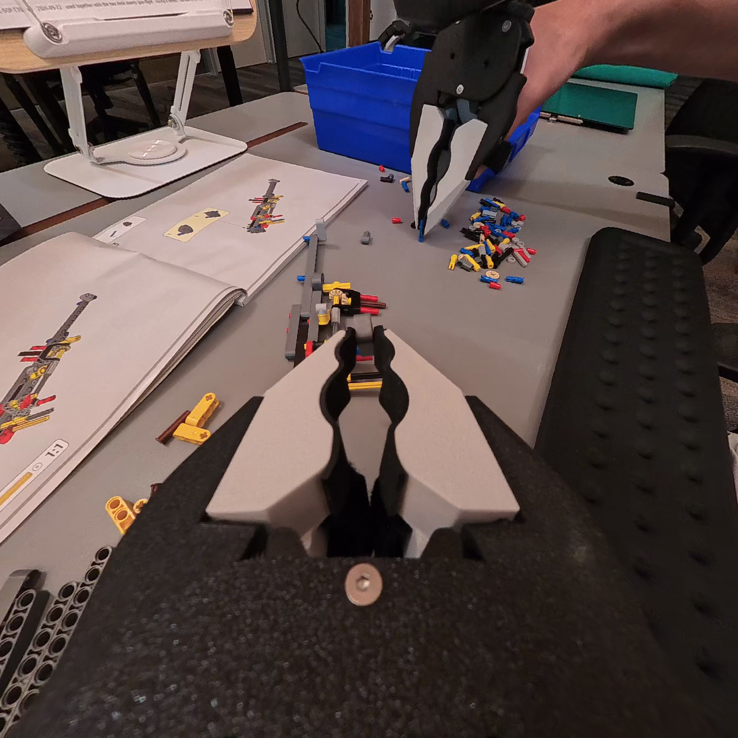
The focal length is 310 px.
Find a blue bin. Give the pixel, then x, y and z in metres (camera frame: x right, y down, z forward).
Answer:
[359, 103], at (-0.012, -0.349, 0.407)

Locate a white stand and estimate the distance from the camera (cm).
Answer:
(140, 160), 41.8 cm

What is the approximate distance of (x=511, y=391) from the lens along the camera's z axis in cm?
22.3

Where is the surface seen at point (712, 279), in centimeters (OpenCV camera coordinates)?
(165.7, -43.4, 149.6)

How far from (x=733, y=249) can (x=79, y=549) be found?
8.855 feet

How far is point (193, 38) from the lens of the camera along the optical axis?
0.341m

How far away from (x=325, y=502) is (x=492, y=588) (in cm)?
3.6

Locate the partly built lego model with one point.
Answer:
(323,303)

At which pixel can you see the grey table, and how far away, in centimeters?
[459, 359], 23.9 centimeters

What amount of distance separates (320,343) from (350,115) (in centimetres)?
39.2

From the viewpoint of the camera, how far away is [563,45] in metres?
0.238

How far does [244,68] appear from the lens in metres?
3.603

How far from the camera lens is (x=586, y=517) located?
0.064 metres

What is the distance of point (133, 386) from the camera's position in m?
0.204

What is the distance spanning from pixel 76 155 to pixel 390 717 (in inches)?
25.86

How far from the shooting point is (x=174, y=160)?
1.416ft

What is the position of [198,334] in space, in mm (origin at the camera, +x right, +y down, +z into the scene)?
(-127, -25, 231)

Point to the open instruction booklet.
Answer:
(167,280)

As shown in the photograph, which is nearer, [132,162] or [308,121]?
[132,162]

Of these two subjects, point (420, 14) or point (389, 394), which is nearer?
point (389, 394)

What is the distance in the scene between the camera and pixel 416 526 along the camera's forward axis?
75 mm
